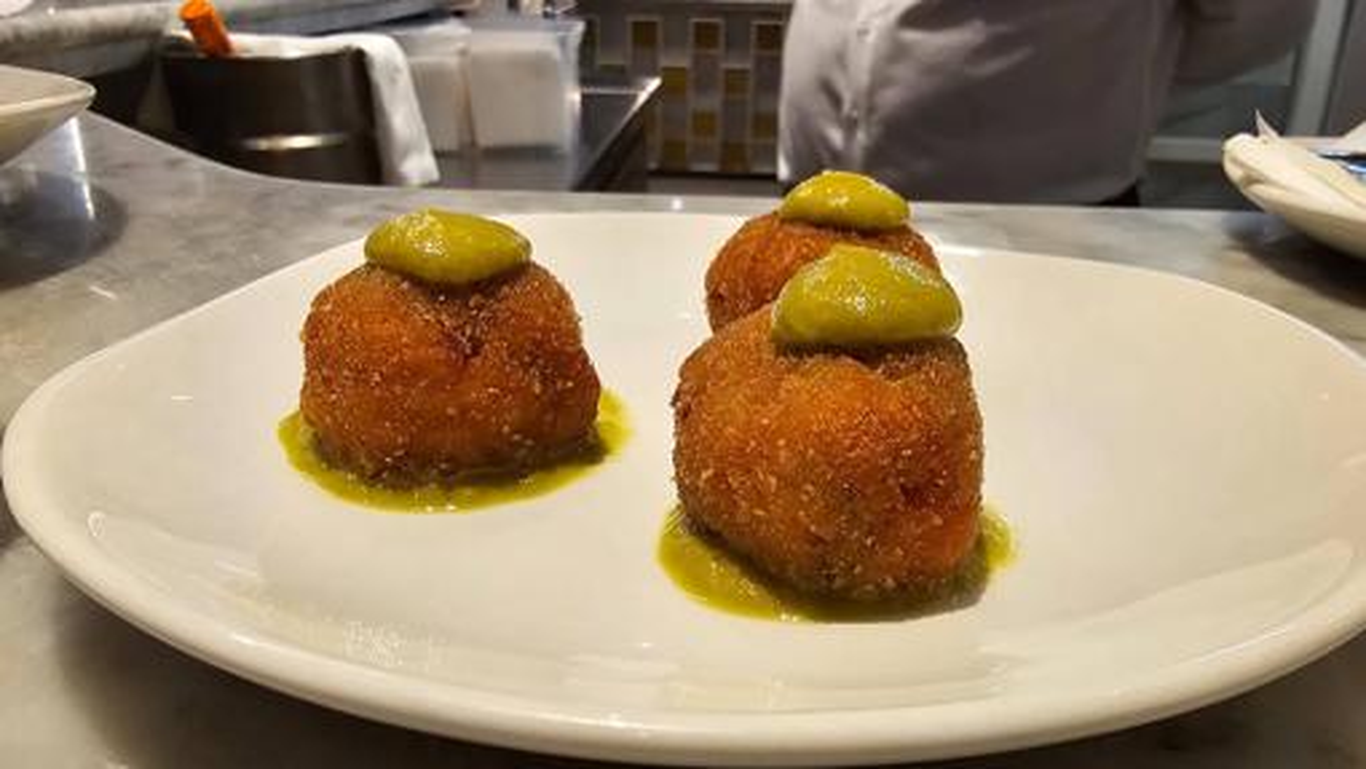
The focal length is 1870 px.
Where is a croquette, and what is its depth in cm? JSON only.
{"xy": [831, 459], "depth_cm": 30.0}
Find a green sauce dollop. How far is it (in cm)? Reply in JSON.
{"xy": [863, 301], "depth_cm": 30.6}
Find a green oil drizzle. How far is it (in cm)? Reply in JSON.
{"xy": [462, 488], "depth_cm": 33.4}
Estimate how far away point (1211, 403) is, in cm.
34.0
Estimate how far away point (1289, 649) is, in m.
0.266
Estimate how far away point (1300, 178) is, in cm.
42.4
